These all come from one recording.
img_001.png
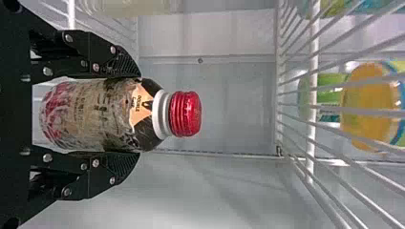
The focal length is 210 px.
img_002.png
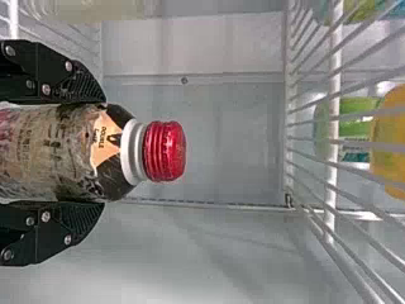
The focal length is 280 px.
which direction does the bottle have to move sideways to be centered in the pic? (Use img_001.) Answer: right
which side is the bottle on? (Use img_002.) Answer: left
